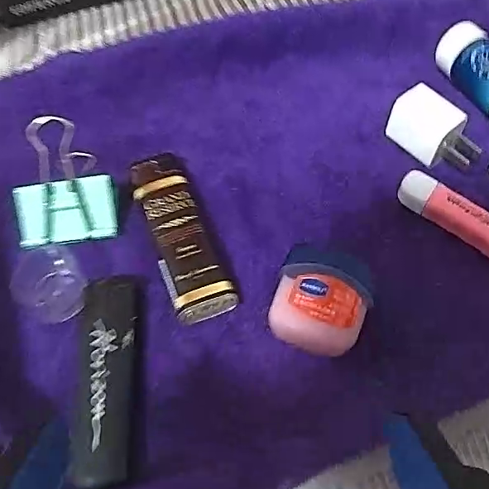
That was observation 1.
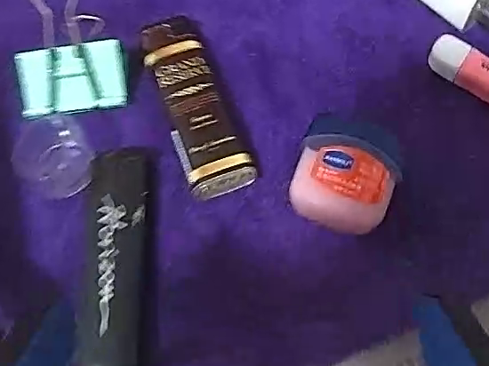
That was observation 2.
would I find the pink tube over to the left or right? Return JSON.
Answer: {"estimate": "right"}
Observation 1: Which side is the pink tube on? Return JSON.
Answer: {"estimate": "right"}
